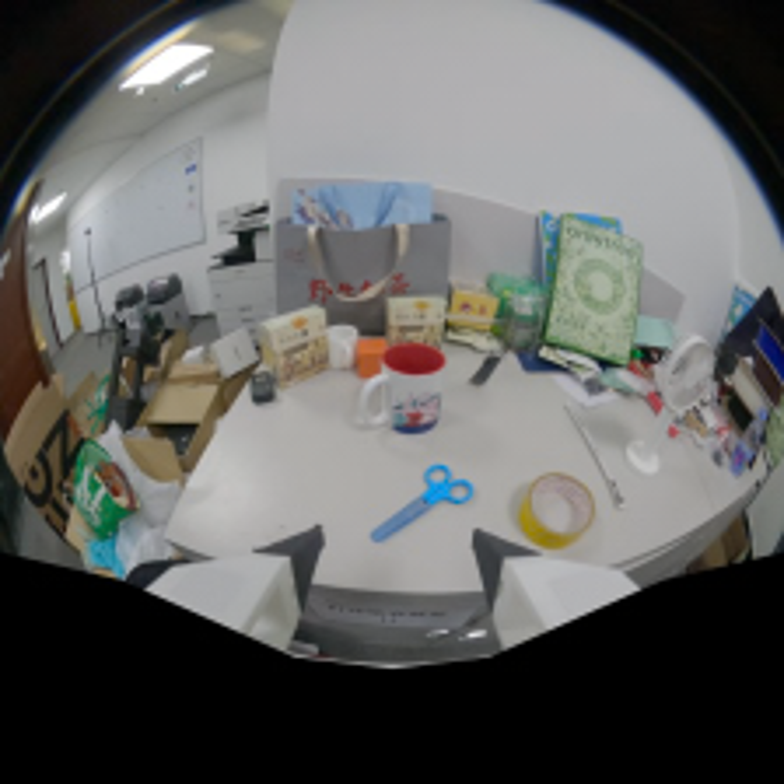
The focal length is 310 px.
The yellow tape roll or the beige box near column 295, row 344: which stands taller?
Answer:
beige box
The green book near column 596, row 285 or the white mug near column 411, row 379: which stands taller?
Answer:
green book
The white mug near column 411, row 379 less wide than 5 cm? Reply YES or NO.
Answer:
NO
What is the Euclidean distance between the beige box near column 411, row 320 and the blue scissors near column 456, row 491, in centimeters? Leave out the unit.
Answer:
29.7
